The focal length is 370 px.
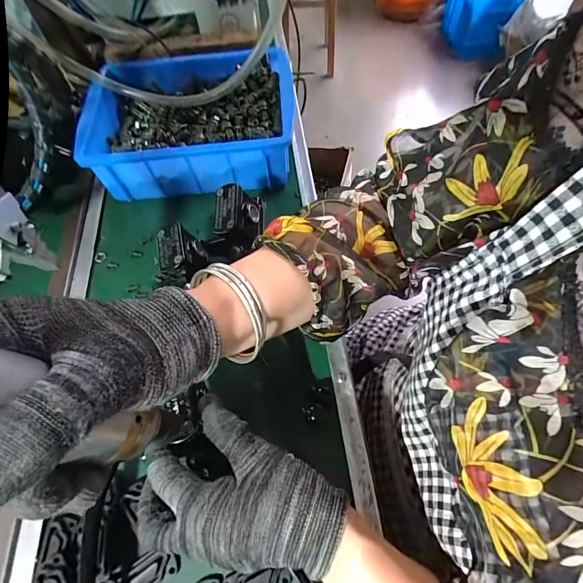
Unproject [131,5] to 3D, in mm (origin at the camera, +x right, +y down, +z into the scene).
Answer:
(-211, -376, 482)

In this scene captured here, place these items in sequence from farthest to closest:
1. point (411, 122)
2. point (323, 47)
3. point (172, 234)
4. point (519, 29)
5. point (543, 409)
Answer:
1. point (411, 122)
2. point (323, 47)
3. point (519, 29)
4. point (172, 234)
5. point (543, 409)

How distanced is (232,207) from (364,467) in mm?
258

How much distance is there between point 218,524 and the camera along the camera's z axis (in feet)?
0.70

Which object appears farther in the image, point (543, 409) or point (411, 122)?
point (411, 122)

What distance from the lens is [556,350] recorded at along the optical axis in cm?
17.2

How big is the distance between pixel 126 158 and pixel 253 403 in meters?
0.30

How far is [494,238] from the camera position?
207 mm

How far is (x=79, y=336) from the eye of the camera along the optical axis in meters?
0.14

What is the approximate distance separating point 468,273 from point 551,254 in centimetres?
5.2

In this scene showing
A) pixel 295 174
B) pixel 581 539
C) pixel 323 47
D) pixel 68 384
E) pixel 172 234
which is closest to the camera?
pixel 68 384

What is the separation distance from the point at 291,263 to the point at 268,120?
292 mm

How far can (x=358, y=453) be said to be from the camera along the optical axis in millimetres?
305

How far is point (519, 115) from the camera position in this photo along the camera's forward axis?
0.621 feet

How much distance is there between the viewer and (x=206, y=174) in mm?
431

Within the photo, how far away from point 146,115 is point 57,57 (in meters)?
0.11

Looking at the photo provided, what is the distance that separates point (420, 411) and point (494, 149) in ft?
0.59

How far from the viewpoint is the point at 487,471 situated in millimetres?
183

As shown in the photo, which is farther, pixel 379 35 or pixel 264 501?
pixel 379 35

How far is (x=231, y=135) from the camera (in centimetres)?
44.3

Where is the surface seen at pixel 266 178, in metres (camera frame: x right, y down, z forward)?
(-0.030, -0.136, 0.441)

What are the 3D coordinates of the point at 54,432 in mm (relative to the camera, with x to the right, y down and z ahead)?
(-74, 44, 114)

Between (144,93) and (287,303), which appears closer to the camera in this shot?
(287,303)
